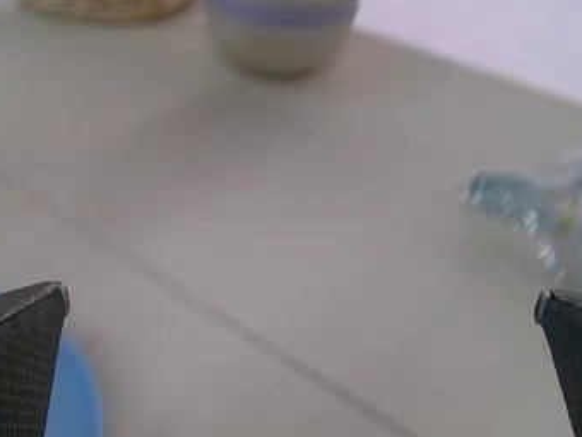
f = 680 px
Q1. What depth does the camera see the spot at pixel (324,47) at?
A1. 59 cm or so.

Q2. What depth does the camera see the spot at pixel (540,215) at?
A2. 42 cm or so.

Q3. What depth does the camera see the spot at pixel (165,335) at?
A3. 36 cm or so.

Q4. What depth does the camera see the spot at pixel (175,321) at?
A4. 37 cm or so.

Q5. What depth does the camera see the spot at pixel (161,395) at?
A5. 32 cm or so.

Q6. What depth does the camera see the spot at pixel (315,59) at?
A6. 60 cm or so.

